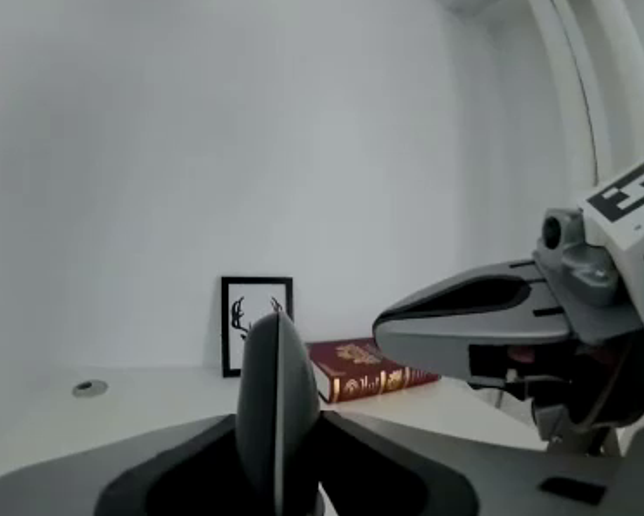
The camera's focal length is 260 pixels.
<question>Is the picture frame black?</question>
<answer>Yes, the picture frame is black.</answer>
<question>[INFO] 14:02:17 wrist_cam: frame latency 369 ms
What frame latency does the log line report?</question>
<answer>The log line reports a frame latency of 369 ms.</answer>
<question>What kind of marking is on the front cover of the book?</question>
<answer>The cover has an ornate gold-colored design.</answer>
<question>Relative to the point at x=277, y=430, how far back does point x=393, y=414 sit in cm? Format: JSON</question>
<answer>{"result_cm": 31.2}</answer>
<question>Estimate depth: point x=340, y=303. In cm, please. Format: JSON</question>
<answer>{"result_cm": 60.8}</answer>
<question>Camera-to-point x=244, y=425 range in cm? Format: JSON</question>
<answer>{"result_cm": 7.7}</answer>
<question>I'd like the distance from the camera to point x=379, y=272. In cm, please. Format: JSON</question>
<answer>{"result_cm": 64.6}</answer>
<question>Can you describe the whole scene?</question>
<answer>A dark red book and a small black-framed picture sit on a white surface in front of a plain white wall. Grey and black gripper parts fill much of the foreground, and another grey mechanical part with a black and white marker reaches in from the right.</answer>
